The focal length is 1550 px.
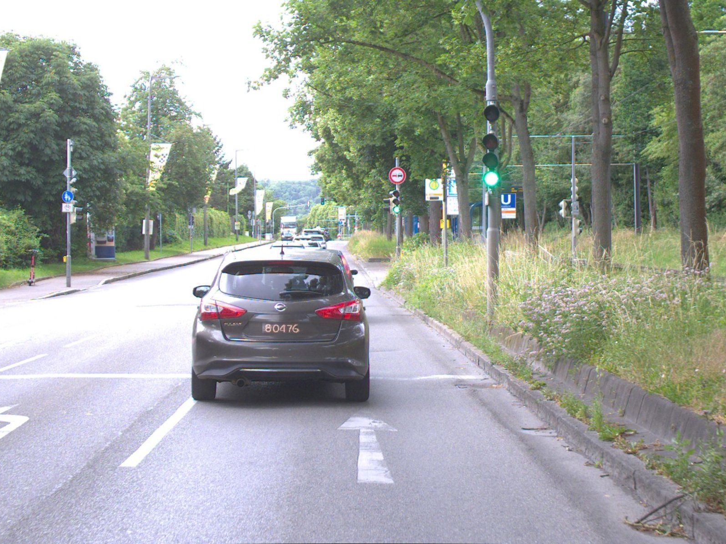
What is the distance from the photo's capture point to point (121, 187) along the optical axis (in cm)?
6692

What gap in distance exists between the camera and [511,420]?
14200 mm

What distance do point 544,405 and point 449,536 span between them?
6395 mm

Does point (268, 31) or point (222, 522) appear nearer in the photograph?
point (222, 522)

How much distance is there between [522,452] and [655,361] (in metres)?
1.73

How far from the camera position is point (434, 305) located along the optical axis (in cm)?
3462

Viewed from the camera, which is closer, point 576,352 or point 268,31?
point 576,352

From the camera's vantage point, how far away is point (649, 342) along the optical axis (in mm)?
13178

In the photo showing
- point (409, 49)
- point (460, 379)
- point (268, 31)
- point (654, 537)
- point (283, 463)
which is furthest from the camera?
point (409, 49)

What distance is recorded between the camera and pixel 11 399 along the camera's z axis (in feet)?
52.0

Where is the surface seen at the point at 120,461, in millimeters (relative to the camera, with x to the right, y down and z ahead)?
(-1745, 1356, 11194)

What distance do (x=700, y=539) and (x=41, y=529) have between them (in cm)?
353

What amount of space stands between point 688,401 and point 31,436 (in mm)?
5287

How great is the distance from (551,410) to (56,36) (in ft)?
181

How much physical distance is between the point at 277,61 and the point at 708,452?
25916mm

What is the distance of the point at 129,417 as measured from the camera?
14.4 m

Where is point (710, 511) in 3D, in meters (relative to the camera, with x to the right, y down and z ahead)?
(1.84, 1.26, 8.23)

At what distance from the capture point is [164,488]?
10125 millimetres

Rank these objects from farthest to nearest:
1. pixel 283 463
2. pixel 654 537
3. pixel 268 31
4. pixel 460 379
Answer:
1. pixel 268 31
2. pixel 460 379
3. pixel 283 463
4. pixel 654 537

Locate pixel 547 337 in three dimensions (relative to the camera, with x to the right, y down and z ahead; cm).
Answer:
(199, 70, 1670)

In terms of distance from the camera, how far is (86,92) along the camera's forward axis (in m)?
65.2

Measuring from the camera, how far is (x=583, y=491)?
1002 centimetres
